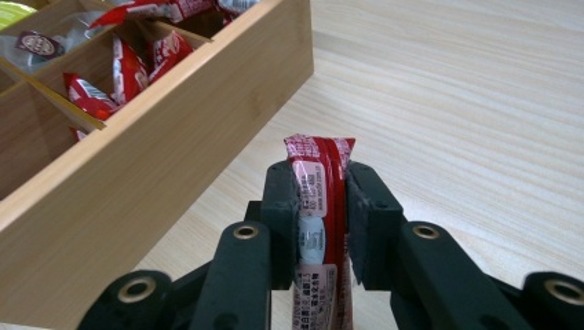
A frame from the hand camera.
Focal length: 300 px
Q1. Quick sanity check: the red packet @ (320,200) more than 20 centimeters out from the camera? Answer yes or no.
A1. No

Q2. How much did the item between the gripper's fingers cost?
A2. The photo can't show what it cost, so I can't tell.

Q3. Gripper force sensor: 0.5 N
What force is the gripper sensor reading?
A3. The gripper force sensor reads 0.5 N.

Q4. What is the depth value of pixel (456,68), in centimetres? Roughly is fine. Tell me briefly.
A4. Roughly 23 centimeters.

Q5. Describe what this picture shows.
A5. A black two-fingered gripper holds a small red wrapped packet over a pale wood-grain surface, beside a divided box containing more small packets.

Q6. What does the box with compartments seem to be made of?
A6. It seems to be made of light-coloured wood.

